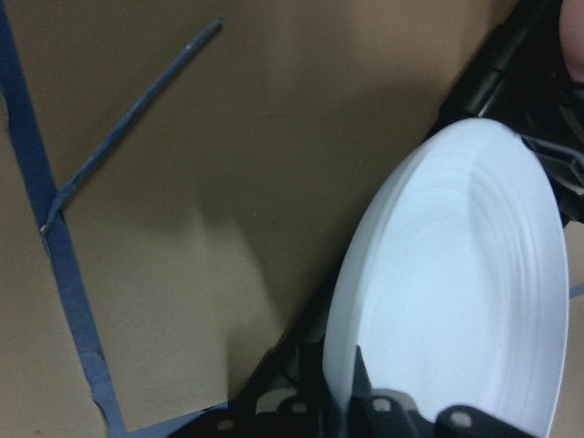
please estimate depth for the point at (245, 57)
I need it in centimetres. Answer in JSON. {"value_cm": 17.1}
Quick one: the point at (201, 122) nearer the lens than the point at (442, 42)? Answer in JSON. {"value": true}
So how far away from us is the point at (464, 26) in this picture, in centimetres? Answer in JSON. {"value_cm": 20.6}
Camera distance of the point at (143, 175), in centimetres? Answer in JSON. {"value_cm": 17.0}
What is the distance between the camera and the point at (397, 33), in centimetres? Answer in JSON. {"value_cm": 19.3}
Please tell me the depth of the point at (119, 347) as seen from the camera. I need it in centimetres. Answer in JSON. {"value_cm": 18.9}
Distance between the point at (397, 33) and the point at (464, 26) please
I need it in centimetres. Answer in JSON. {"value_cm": 3.9}
